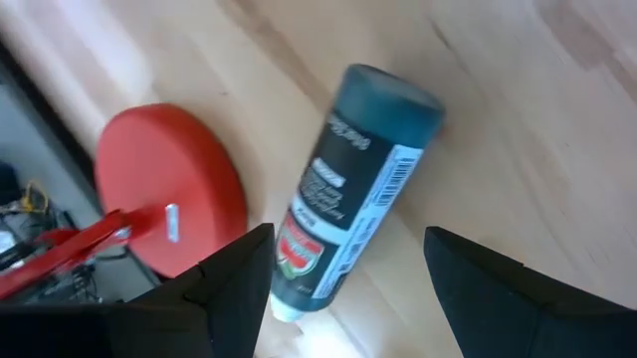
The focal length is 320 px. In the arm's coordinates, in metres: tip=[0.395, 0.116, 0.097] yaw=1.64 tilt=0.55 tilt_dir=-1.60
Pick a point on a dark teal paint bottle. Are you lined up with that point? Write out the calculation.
Dark teal paint bottle: at (347, 189)
Where the gripper would land: (400, 194)
Offset right in the image: about -0.020 m
Offset up in the image: about 0.004 m
Image right, in the arm's axes = (cos(yaw), sin(yaw)) = (cos(1.64), sin(1.64)) = (-0.069, 0.998)
Image up, in the arm's axes = (-sin(yaw), cos(yaw)) = (-0.998, -0.069)
Move = offset right * image right + offset up * image up = -0.020 * (-0.069, 0.998) + 0.004 * (-0.998, -0.069) = (-0.003, -0.020) m
New position = tip + move = (0.395, 0.116) + (-0.003, -0.020) = (0.392, 0.096) m
Distance to move = sqrt((-0.003)^2 + (-0.020)^2) = 0.02022 m
Lined up (within 0.02 m)? 0.02022 >= 0.02, so no
